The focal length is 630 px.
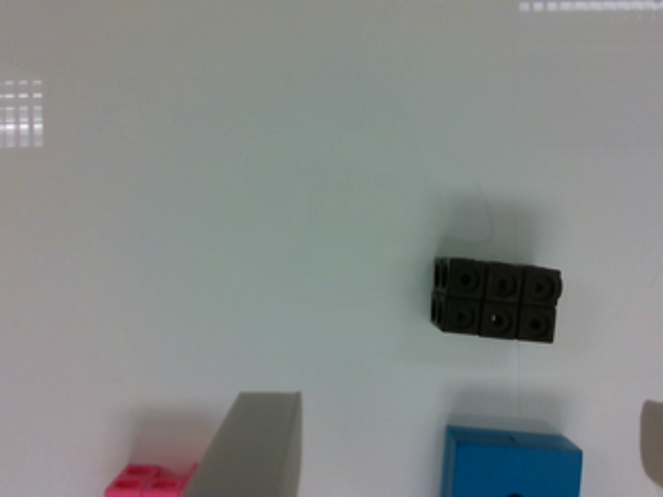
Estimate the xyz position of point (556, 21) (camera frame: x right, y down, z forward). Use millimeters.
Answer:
(128, -130, 369)

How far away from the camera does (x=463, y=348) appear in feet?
1.23

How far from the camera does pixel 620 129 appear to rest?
0.37 m

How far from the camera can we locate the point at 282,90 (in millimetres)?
369

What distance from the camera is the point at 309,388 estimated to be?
37.4cm

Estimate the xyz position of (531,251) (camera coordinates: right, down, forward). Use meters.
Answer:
(0.116, 0.003, 0.373)

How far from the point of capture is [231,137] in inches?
14.54

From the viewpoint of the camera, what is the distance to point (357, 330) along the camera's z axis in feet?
1.22

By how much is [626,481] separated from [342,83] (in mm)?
287

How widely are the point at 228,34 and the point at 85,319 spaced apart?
0.18m

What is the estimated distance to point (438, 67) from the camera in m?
0.37

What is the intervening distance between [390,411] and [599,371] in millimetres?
125

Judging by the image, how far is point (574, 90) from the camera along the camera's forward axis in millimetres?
370

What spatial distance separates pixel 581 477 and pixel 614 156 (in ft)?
0.59

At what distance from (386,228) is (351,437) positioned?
125 millimetres

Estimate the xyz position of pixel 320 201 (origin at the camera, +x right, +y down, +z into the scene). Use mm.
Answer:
(-8, -26, 371)

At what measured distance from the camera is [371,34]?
36.9 cm

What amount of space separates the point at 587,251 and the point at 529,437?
11.3 cm
